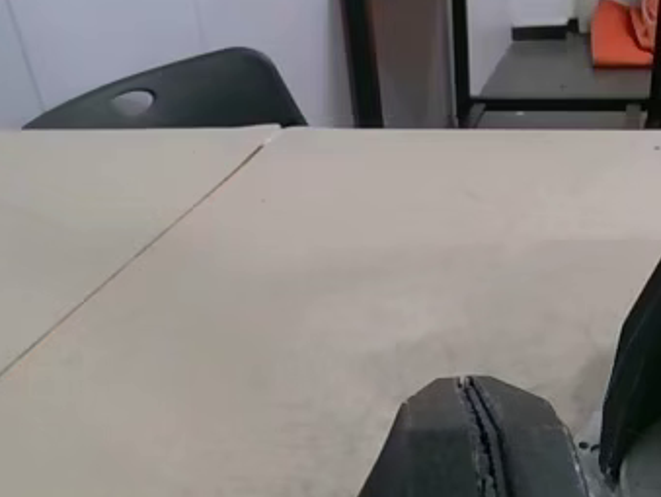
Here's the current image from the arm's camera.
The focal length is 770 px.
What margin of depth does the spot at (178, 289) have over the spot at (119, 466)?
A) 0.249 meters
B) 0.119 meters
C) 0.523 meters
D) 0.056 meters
B
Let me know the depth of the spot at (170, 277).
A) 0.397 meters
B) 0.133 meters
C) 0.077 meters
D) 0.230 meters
A
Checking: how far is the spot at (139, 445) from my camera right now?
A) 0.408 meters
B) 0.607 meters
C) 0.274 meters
C
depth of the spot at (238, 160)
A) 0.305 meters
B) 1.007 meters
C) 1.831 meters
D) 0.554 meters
D
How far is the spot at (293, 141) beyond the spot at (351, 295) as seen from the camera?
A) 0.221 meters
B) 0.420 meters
A
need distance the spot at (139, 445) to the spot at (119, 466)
0.012 meters.
